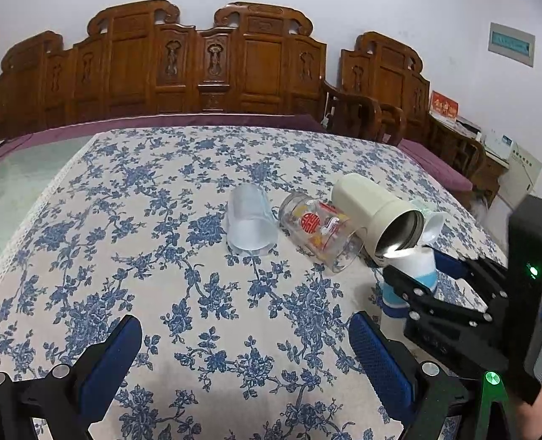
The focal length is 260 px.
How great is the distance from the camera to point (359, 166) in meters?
0.604

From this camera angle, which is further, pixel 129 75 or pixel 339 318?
pixel 129 75

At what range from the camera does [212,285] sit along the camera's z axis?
0.265m

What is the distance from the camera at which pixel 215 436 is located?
14.3 centimetres

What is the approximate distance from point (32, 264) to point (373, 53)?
1.762 m

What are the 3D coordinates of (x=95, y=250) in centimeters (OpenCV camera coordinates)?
(-22.1, 3.4, 27.1)

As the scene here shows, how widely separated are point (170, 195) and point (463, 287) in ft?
1.632

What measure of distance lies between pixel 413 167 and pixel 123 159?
0.795 m

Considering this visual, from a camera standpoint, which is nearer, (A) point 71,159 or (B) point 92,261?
(B) point 92,261

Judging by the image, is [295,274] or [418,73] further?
[418,73]

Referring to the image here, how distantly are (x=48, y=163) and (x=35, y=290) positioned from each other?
16.84 inches

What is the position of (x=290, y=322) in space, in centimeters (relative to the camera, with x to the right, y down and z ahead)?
(2.1, 10.1, 24.3)

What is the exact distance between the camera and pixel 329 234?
0.929 feet

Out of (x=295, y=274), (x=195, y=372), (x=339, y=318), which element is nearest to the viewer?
(x=195, y=372)

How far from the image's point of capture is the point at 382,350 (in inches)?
3.21

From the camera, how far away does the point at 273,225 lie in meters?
0.297

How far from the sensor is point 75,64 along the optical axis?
915 mm

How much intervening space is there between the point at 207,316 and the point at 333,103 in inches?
48.15

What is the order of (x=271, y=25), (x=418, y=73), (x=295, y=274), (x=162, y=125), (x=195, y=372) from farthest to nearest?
1. (x=418, y=73)
2. (x=271, y=25)
3. (x=162, y=125)
4. (x=295, y=274)
5. (x=195, y=372)

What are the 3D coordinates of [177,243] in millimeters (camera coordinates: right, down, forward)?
(-116, 28, 306)

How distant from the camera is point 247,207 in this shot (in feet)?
0.978

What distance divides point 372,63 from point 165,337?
5.489 feet

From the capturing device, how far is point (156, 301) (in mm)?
235
